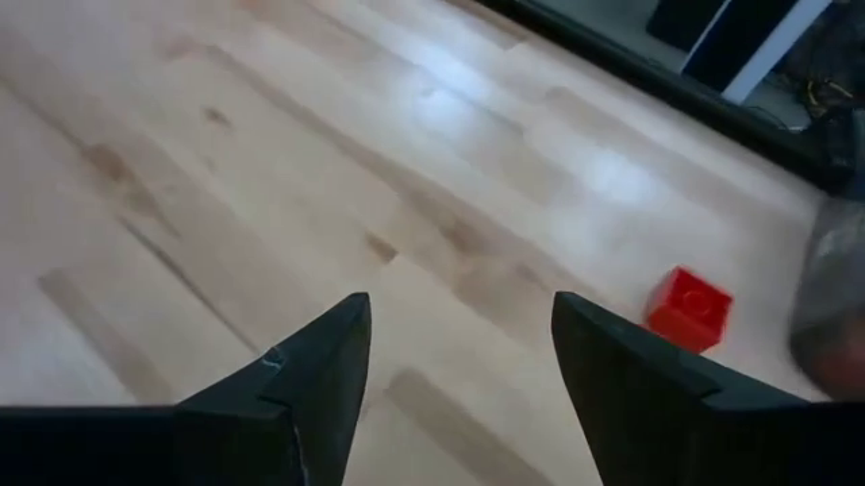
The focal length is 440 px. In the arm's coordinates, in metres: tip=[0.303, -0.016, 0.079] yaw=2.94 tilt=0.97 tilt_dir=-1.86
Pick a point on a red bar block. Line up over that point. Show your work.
Red bar block: at (689, 304)
Where the gripper would land: (424, 415)
Offset right in the picture ~ 0.136 m
Offset up in the picture ~ 0.055 m
Picture right, in the arm's axes = (cos(yaw), sin(yaw)) = (cos(2.94), sin(2.94)) = (-0.980, 0.200)
Picture up, in the arm's axes = (-sin(yaw), cos(yaw)) = (-0.200, -0.980)
Move = offset right * picture right + offset up * picture up = 0.136 * (-0.980, 0.200) + 0.055 * (-0.200, -0.980) = (-0.144, -0.027) m
Goal = tip + move = (0.303, -0.016) + (-0.144, -0.027) = (0.159, -0.043) m
Distance to move = sqrt((-0.144)**2 + (-0.027)**2) = 0.147 m
Lined up before moving (within 0.02 m)? 0.147 >= 0.02, so no
